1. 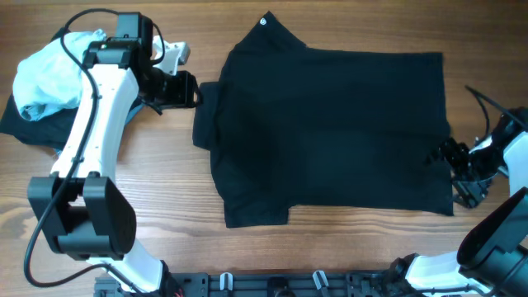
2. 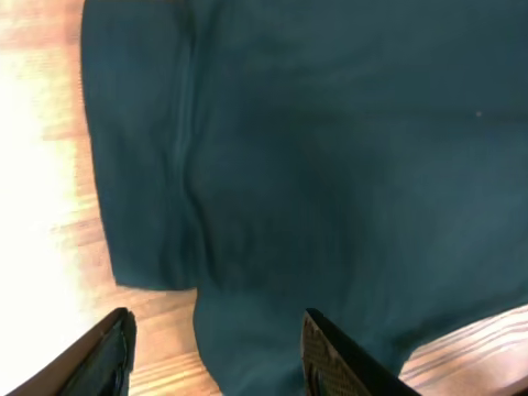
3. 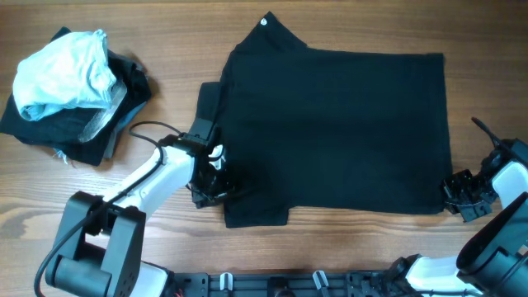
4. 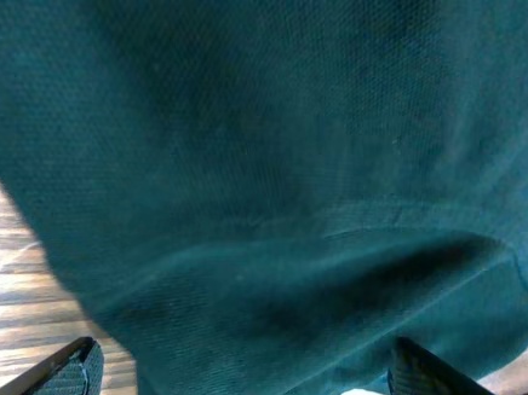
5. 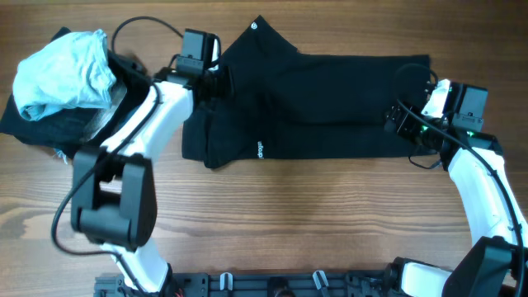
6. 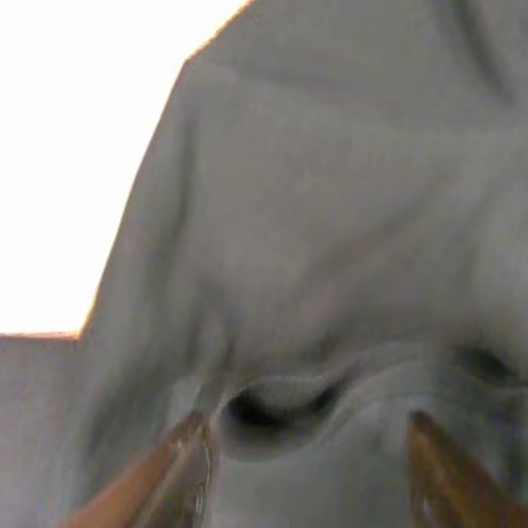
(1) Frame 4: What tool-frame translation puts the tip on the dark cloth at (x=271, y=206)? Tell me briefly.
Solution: 6 millimetres to the right, 37 millimetres up and 6 millimetres forward.
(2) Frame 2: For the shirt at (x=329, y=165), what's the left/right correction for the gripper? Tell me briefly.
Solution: 86 millimetres to the right or so.
